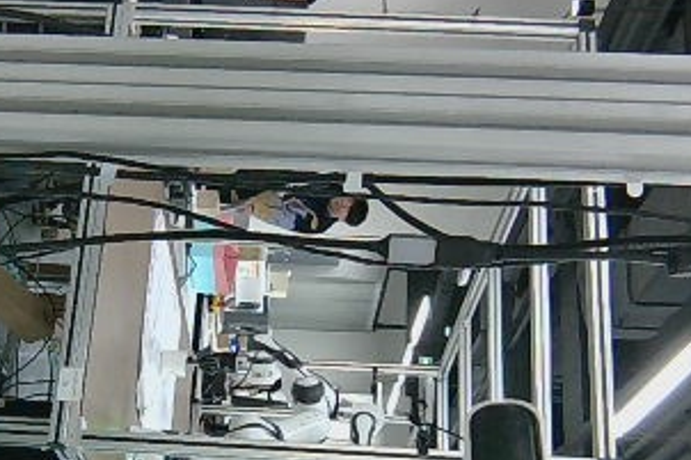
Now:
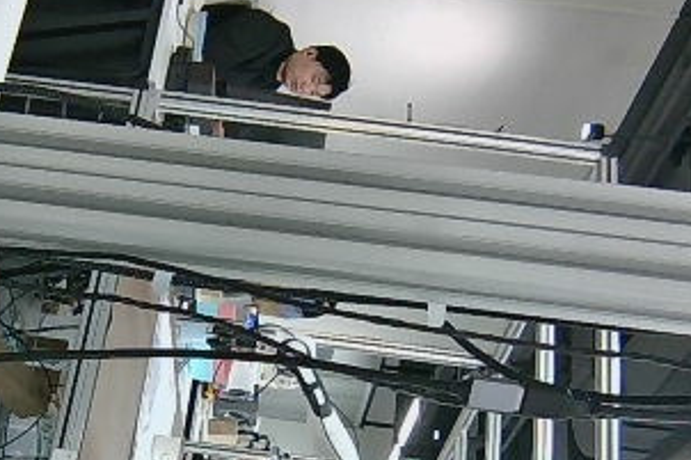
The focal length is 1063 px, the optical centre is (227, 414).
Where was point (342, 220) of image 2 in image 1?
[262, 103]
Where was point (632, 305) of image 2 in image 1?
[526, 157]
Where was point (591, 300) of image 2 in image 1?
[489, 156]
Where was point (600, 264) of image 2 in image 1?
[495, 122]
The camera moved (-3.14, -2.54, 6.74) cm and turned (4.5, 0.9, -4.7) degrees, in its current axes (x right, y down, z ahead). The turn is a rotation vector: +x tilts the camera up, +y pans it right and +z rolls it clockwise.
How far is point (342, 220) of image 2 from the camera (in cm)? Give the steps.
In image 1: (262, 103)
Lens distortion: small
Corrected for the turn = (262, 103) rotated by (-4.5, -0.9, 4.7) degrees = (266, 195)
Parallax in x = 266 - 342 = -76 px
Pixels from centre = 266 - 227 = 39 px
Depth = (focal length * move right - pixels from centre * move ahead) / parallax = (1063 * (-3.14) - 39 * 6.74) / (-76) = (-3337.82 - 262.86) / (-76) = -3600.68 / (-76) = 47.4 cm
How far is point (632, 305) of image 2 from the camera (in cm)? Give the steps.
In image 1: (526, 157)
Lens distortion: small
Corrected for the turn = (526, 157) rotated by (-4.5, -0.9, 4.7) degrees = (520, 269)
Parallax in x = 520 - 632 = -112 px
Pixels from centre = 520 - 227 = 293 px
Depth = (focal length * move right - pixels from centre * move ahead) / parallax = (1063 * (-3.14) - 293 * 6.74) / (-112) = (-3337.82 - 1974.82) / (-112) = -5312.64 / (-112) = 47.4 cm
